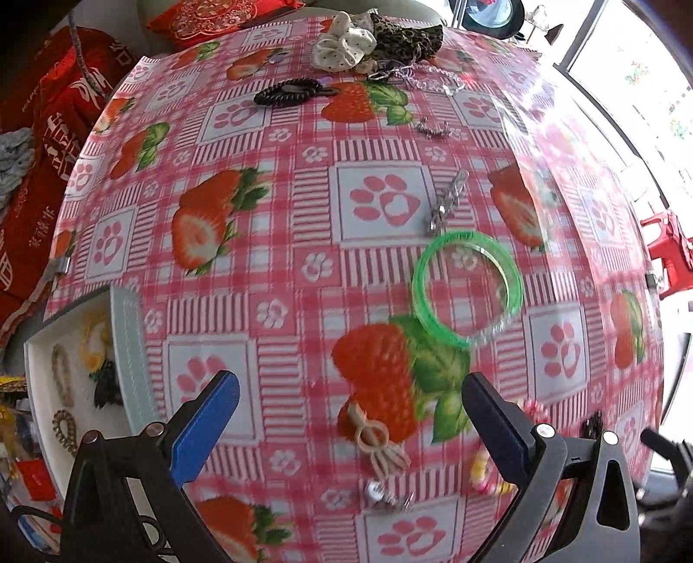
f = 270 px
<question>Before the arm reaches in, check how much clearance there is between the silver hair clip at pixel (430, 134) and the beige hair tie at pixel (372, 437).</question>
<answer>21.2 cm</answer>
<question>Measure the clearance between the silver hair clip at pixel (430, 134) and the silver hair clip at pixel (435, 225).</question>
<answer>3.9 cm</answer>
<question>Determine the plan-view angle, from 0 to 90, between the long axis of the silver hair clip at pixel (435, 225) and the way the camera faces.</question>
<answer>34°</answer>
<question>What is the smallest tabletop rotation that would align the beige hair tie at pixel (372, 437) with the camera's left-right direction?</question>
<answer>61°</answer>
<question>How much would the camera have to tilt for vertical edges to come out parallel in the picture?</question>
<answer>74°</answer>
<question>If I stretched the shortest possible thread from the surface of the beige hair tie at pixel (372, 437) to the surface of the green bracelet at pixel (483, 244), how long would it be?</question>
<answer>6.0 cm</answer>
